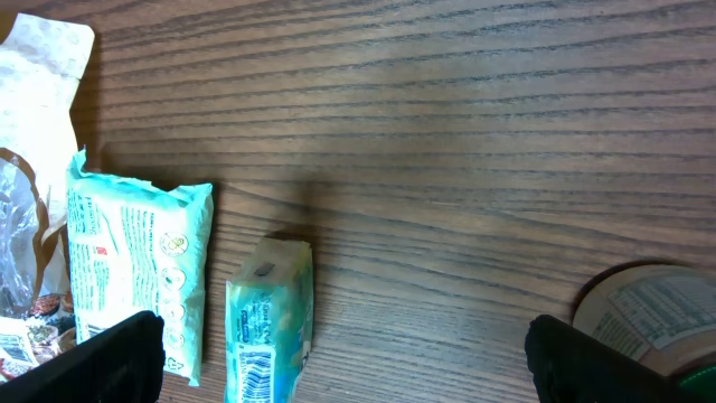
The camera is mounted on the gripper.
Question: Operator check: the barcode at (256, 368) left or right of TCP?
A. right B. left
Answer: B

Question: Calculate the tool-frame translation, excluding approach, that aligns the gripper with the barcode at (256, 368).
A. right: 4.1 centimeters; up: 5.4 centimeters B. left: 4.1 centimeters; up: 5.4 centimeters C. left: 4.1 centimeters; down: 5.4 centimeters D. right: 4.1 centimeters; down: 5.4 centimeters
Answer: C

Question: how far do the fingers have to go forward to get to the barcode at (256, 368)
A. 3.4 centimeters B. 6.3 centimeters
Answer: A

